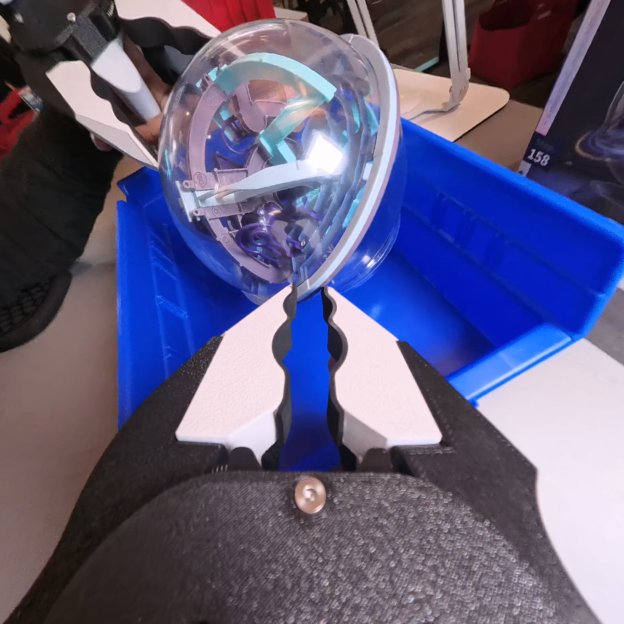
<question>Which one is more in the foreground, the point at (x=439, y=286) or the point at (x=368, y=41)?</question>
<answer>the point at (x=368, y=41)</answer>
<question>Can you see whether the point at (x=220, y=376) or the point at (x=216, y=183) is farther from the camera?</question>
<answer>the point at (x=216, y=183)</answer>
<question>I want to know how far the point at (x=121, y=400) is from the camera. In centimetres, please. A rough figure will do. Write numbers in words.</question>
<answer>twelve centimetres</answer>
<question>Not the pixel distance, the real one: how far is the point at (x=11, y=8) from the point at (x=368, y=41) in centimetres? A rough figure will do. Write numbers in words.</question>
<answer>twenty-five centimetres</answer>
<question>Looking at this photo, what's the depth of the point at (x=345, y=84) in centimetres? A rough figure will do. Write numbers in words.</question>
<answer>twelve centimetres</answer>
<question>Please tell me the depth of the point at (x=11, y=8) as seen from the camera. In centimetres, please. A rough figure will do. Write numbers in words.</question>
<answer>eighteen centimetres</answer>
